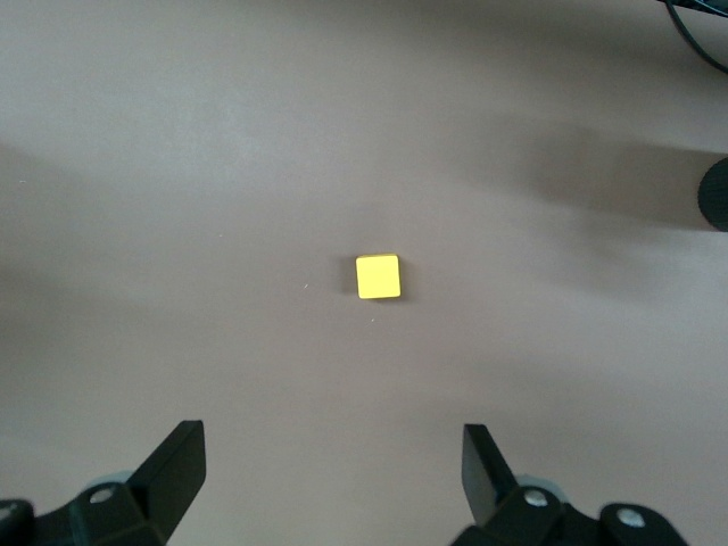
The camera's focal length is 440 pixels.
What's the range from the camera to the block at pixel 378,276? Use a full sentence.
The block at pixel 378,276 lies at roughly 526 mm from the camera.
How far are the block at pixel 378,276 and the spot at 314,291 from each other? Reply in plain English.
Straight-line distance, the block at pixel 378,276 to the spot at 314,291: 100 mm.
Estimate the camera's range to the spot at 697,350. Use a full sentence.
The camera sees the spot at 697,350 at a depth of 563 mm.
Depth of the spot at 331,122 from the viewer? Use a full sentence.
The spot at 331,122 lies at roughly 556 mm from the camera.
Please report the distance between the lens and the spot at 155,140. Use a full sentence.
The spot at 155,140 sits 569 mm from the camera.
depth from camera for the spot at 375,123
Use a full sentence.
From the lens, the spot at 375,123 is about 553 mm away.
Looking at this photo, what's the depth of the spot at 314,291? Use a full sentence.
The spot at 314,291 has a depth from the camera of 580 mm.
